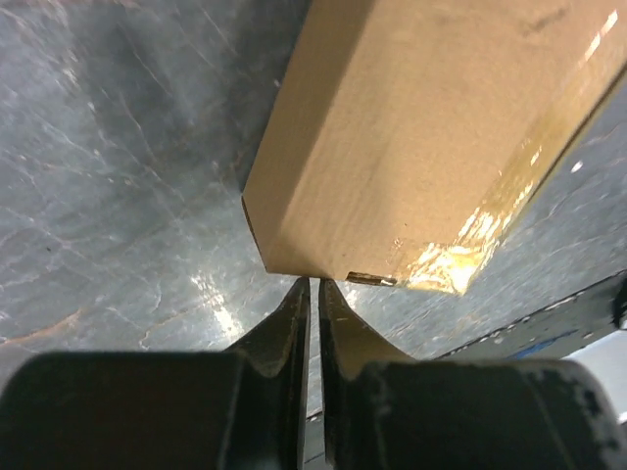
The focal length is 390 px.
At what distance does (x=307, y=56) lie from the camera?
126 mm

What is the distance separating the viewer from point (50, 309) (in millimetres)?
164

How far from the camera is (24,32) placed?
10.9cm

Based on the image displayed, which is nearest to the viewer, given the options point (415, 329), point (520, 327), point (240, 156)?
point (240, 156)

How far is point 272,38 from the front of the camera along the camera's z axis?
13.3cm

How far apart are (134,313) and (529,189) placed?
0.181 m

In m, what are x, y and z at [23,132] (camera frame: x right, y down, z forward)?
(-0.096, -0.033, 0.123)

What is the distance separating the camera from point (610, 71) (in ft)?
0.406

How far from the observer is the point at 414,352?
29.9cm

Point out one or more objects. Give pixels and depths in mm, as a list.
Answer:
- box [421, 127]: 115 mm

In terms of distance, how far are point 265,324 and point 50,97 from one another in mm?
100

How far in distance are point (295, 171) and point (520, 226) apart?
0.193 metres

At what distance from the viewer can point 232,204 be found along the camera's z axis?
166 millimetres

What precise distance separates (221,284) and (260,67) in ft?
0.340

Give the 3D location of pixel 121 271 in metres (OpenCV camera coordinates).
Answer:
(-0.086, 0.016, 0.166)

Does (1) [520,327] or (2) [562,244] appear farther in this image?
(1) [520,327]

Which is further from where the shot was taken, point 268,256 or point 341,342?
point 268,256

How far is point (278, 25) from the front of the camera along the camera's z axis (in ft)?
0.431
